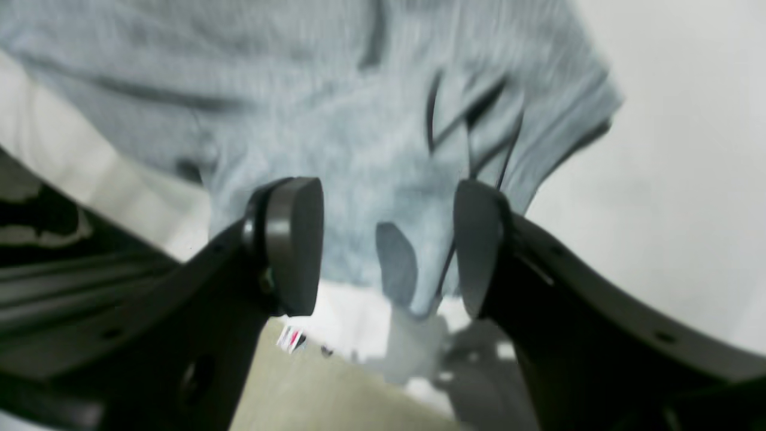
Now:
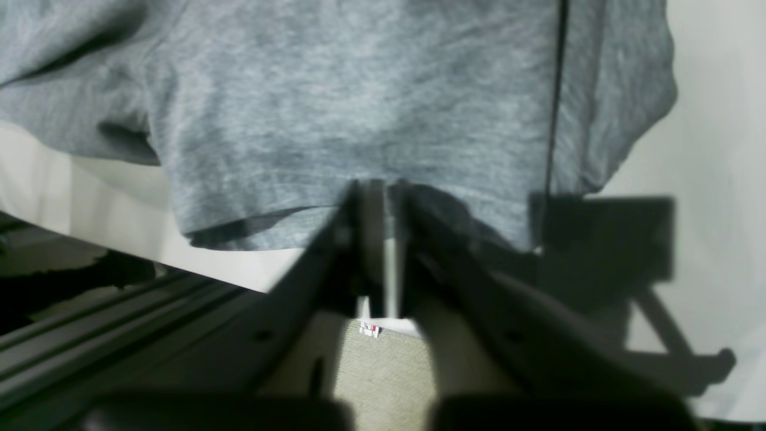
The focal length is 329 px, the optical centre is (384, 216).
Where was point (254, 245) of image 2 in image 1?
hidden
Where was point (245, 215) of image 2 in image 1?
hidden
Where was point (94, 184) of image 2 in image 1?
[129, 175]
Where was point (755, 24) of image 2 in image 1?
[564, 234]
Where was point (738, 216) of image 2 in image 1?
hidden
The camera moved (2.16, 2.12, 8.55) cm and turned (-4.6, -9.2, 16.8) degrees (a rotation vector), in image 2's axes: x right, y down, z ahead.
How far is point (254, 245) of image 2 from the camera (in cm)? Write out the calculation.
Same point in image 1: hidden, so can't triangulate
Depth ≈ 17.2 cm
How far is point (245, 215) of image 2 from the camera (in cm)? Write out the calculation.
Same point in image 1: hidden, so can't triangulate
Depth ≈ 14.9 cm
